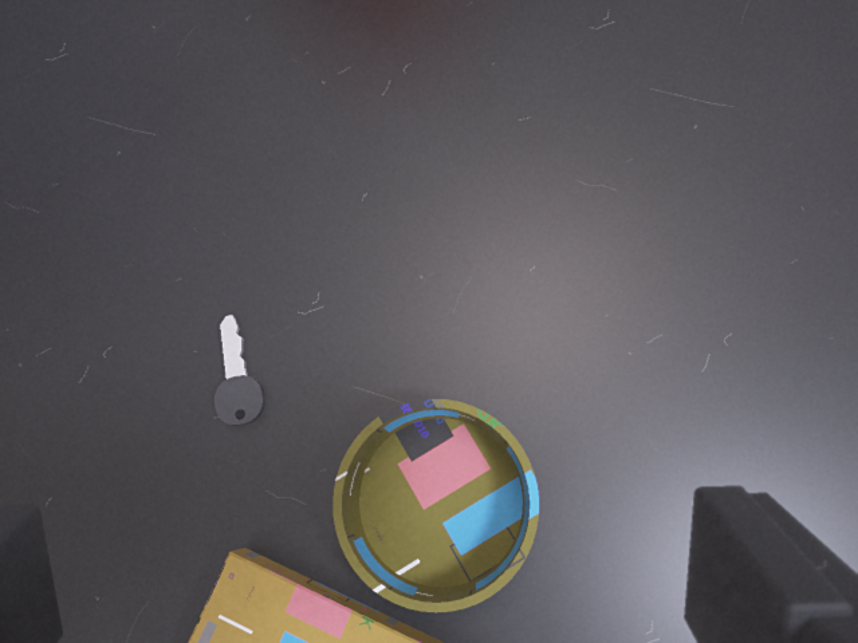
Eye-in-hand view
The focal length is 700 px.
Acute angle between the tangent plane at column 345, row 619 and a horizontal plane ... 1°
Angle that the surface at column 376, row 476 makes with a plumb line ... 90°
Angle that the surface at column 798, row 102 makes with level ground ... 0°
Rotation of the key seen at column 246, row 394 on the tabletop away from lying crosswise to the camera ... 80°
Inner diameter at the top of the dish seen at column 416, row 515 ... 61 millimetres
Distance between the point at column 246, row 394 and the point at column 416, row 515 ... 77 millimetres
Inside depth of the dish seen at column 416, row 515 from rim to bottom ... 24 millimetres
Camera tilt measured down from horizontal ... 76°
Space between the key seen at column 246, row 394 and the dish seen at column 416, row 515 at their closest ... 42 millimetres
